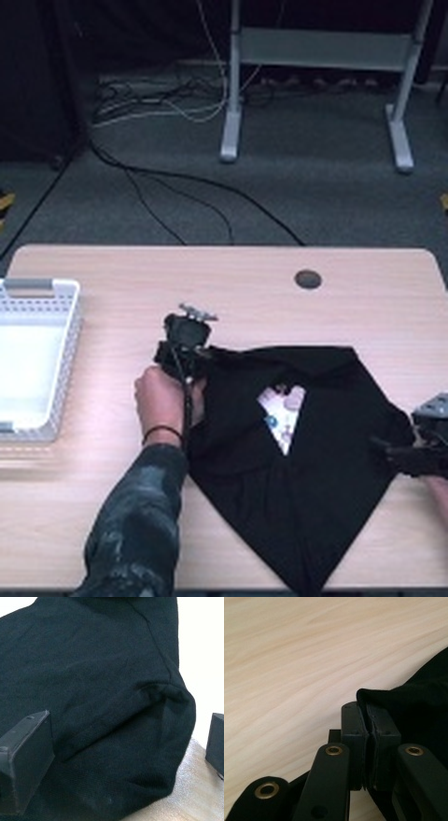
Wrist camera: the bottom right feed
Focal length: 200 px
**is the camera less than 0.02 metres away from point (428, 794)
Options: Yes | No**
No

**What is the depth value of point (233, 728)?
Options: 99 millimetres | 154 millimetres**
154 millimetres

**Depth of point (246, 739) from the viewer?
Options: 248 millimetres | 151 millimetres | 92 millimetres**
151 millimetres

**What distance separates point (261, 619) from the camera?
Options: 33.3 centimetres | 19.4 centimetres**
19.4 centimetres

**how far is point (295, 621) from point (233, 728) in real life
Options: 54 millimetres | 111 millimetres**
111 millimetres

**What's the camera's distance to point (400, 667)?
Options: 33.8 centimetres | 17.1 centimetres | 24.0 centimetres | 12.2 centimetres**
17.1 centimetres

